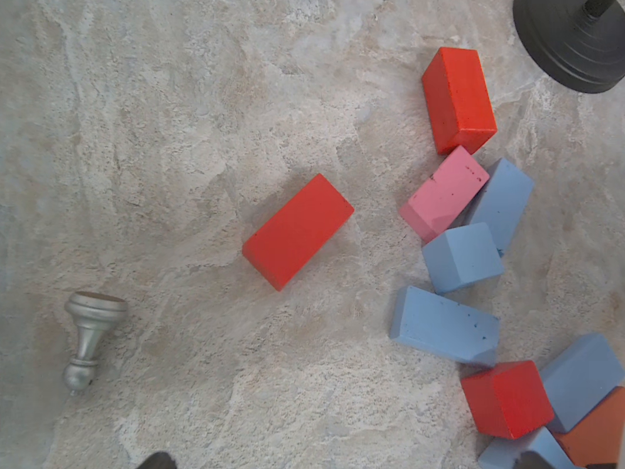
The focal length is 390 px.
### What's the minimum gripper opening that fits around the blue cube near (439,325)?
Just about 2.9 cm.

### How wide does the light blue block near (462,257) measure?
3.9 cm wide.

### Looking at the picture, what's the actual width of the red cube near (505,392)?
About 3.9 cm across.

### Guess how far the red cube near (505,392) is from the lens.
Somewhere near 19.9 cm.

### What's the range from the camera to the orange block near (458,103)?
About 24.6 cm.

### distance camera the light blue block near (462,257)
The camera is 21.5 cm from the light blue block near (462,257).

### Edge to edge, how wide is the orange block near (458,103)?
That'd be about 3.9 cm.

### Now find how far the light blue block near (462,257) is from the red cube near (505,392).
About 6.7 cm, straight-line.

